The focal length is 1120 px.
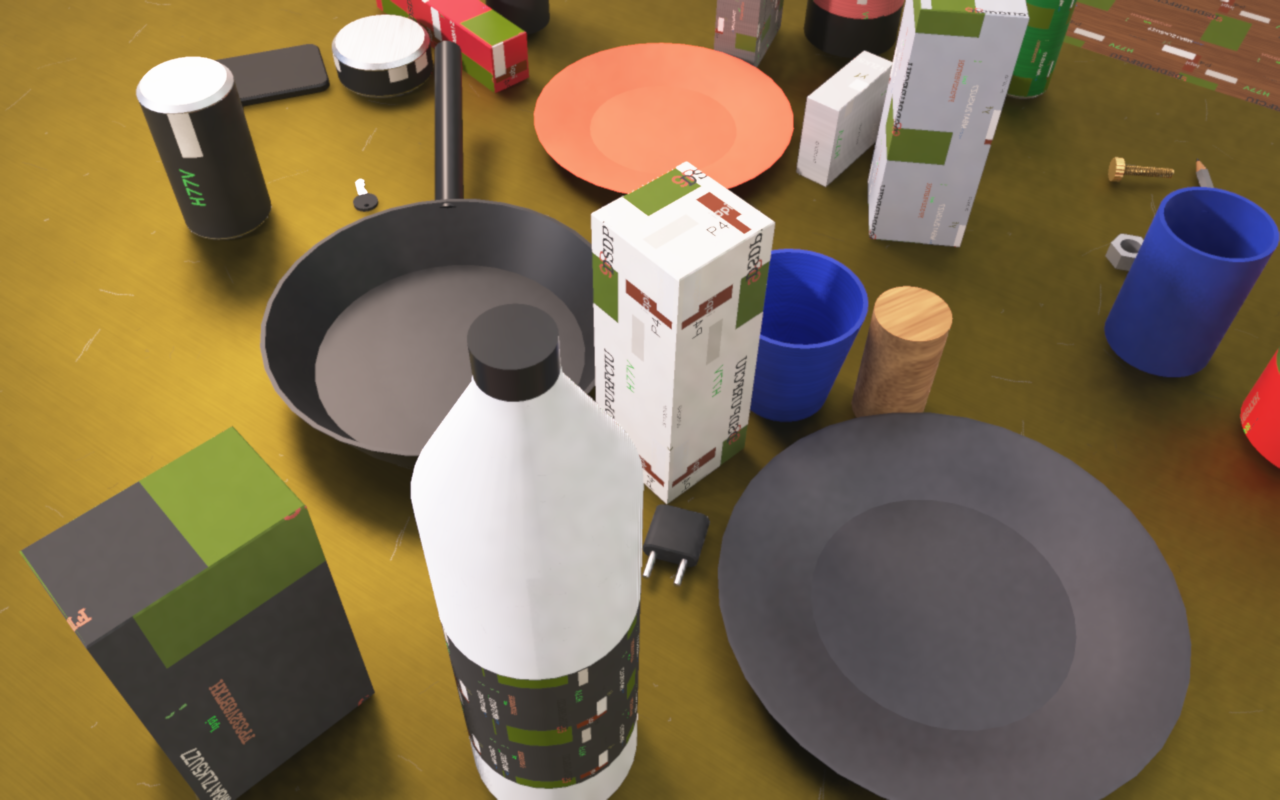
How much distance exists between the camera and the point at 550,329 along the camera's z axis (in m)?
0.367

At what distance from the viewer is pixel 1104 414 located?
0.755 m

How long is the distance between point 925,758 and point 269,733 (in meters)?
0.338

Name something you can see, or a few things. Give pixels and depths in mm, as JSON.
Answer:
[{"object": "bottle", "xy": [536, 565], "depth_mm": 395}, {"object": "box", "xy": [679, 321], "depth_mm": 579}]

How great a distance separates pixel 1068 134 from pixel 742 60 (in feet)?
0.953

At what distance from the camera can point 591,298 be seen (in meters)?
0.788

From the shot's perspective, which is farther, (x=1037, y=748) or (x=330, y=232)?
(x=330, y=232)

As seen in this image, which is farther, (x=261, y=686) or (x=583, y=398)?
(x=261, y=686)

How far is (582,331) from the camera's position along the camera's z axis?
792 millimetres

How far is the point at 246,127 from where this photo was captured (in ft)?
2.684

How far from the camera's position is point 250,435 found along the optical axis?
73.3cm

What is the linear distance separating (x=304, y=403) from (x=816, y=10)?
0.603m

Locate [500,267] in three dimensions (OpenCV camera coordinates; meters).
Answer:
(-0.104, -0.099, 0.834)

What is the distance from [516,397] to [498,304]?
0.454m

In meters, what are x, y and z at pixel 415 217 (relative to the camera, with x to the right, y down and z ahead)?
(-0.165, -0.134, 0.820)

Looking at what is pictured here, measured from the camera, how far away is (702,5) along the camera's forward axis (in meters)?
1.090

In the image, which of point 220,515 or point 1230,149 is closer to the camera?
point 220,515

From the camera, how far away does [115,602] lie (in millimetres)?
448
